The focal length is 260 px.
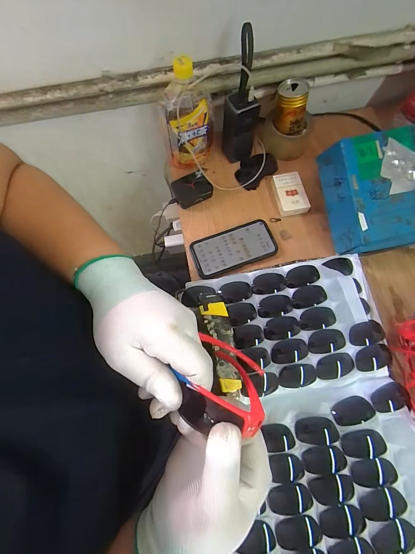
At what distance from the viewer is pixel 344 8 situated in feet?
1.606

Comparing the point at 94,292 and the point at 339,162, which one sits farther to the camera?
the point at 339,162

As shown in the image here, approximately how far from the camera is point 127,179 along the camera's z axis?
2.455 feet

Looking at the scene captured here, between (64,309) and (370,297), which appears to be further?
(370,297)

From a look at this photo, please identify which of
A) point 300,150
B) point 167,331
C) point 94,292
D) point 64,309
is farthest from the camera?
point 300,150

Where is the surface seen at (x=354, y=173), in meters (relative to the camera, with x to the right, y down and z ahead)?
(0.245, -0.172, 0.443)

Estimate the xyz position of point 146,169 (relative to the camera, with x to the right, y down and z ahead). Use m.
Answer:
(-0.168, -0.296, 0.723)

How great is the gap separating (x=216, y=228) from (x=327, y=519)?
48.5 cm

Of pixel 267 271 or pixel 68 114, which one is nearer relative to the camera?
pixel 267 271

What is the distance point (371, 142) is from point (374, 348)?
1.102 ft

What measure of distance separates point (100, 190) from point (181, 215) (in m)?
0.366

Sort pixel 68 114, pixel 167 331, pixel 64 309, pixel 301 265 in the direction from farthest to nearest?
pixel 68 114
pixel 301 265
pixel 64 309
pixel 167 331

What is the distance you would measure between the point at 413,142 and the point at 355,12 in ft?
0.925

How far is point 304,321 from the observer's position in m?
0.428

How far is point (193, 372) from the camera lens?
0.191m

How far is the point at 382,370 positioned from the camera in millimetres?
378

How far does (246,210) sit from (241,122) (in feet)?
0.548

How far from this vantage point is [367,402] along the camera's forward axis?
374mm

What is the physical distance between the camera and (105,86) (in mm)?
469

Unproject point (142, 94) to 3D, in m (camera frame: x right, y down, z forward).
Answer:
(-0.123, -0.343, 0.492)

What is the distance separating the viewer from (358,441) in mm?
372

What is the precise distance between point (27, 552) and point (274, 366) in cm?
31.0

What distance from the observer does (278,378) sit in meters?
0.409
